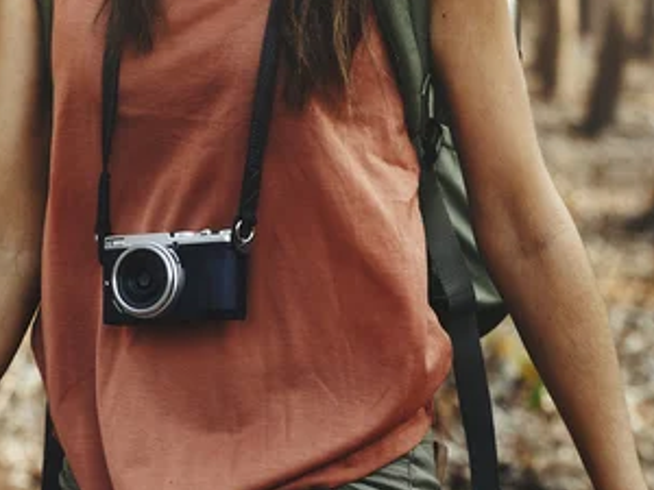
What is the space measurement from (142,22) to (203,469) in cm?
56

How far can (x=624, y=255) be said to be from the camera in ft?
35.2

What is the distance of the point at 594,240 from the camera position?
36.8 ft

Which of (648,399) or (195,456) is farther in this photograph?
(648,399)

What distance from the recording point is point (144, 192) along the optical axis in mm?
1985

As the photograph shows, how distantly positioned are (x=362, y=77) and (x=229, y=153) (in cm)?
20

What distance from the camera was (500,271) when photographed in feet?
7.02

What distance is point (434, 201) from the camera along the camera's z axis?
6.88 feet

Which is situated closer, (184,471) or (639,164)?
(184,471)

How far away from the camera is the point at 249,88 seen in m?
1.91

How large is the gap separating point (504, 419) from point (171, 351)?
478 cm

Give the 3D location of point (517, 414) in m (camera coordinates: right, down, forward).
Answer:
(0.82, 0.73, 6.64)

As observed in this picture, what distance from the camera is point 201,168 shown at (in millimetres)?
1937

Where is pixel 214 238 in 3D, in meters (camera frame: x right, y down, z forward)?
(-0.14, -0.01, 1.90)

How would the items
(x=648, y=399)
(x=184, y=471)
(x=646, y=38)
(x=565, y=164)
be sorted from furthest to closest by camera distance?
(x=646, y=38) > (x=565, y=164) > (x=648, y=399) > (x=184, y=471)

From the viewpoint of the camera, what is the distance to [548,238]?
209 cm

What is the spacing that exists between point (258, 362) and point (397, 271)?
21cm

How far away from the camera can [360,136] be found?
77.4 inches

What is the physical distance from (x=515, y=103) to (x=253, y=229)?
1.34 ft

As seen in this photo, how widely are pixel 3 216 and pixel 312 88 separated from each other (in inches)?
22.0

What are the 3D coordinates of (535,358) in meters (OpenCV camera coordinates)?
(0.29, 0.16, 2.14)

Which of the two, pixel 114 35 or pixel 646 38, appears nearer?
pixel 114 35

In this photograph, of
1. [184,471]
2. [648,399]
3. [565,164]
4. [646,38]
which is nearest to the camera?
[184,471]
